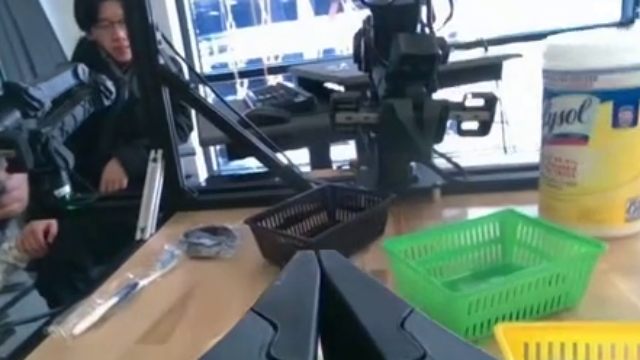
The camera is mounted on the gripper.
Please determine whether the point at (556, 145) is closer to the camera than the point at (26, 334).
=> no
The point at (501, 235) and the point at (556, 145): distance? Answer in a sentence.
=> They're about 12.3 cm apart.
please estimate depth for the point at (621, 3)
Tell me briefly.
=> Roughly 322.8 cm from the viewpoint.
